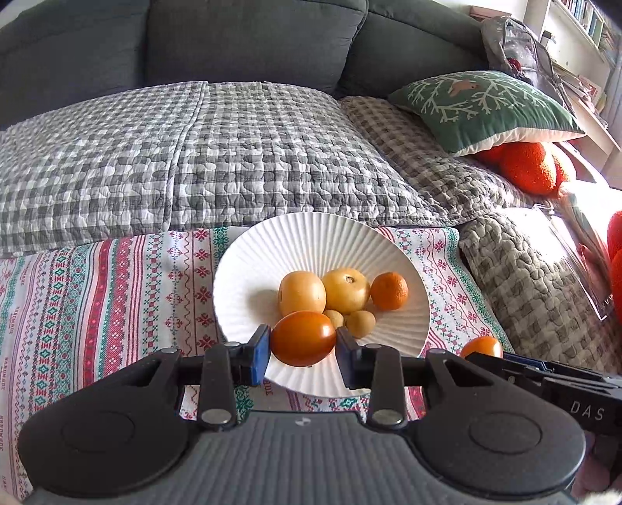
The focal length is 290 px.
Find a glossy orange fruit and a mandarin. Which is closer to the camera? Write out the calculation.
Glossy orange fruit: at (303, 337), depth ≈ 14.2 cm
Mandarin: at (388, 291), depth ≈ 26.7 cm
Depths: 14.2 < 26.7
Answer: glossy orange fruit
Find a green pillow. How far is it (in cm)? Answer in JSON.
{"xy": [485, 105], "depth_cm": 39.2}
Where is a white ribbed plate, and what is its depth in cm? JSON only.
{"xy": [272, 248], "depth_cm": 31.1}
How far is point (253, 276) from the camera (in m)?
0.29
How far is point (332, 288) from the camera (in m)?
0.27
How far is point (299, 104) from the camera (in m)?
0.57
